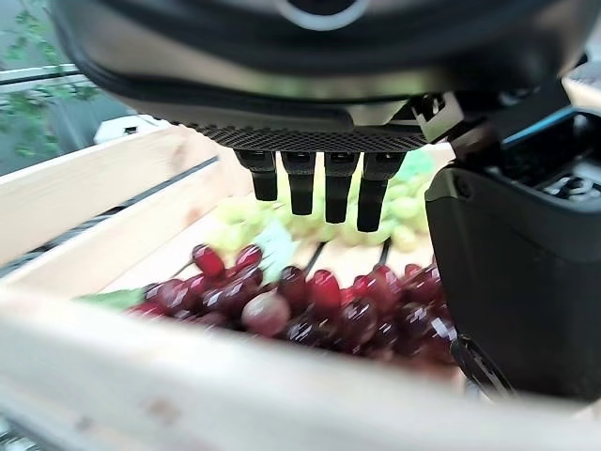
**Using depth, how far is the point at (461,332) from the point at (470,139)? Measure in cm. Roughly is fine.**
6 cm

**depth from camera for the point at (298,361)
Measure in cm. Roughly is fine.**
8 cm

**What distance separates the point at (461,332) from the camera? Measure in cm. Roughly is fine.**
8 cm

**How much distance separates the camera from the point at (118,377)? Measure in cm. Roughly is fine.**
9 cm

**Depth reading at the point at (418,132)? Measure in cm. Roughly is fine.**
7 cm

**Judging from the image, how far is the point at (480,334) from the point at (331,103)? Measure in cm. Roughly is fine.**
7 cm

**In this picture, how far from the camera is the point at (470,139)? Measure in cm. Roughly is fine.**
6 cm

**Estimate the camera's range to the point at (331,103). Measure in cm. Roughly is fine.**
6 cm

